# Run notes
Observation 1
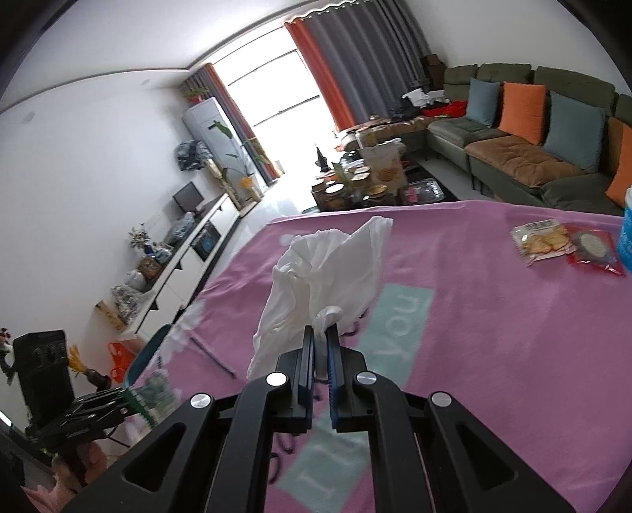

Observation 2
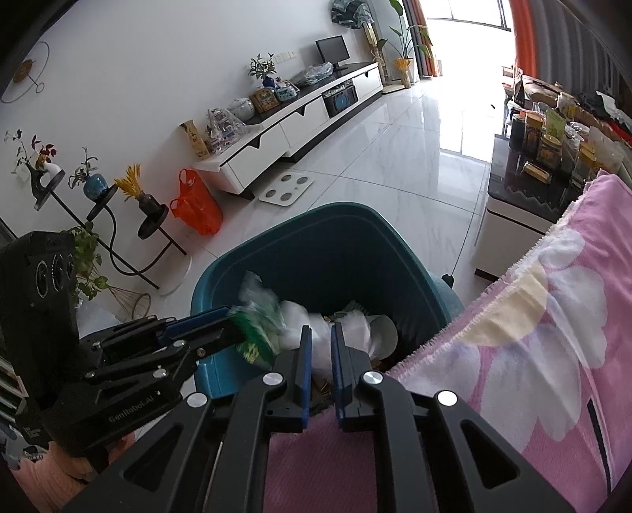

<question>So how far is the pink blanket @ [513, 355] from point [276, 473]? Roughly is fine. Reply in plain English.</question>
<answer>Somewhere around 112 mm.</answer>
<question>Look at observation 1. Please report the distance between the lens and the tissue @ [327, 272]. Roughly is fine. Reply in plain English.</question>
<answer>Estimated at 115 mm.</answer>
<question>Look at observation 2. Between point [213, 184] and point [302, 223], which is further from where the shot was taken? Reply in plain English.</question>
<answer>Point [213, 184] is the farther one.</answer>
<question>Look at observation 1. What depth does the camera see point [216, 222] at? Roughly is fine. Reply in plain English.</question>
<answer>Around 2343 mm.</answer>
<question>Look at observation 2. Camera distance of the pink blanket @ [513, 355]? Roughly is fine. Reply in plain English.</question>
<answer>Close to 73 mm.</answer>
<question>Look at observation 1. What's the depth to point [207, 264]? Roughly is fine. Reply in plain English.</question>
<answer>Roughly 2066 mm.</answer>
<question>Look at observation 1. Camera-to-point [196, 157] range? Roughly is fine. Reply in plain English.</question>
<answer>Approximately 2451 mm.</answer>
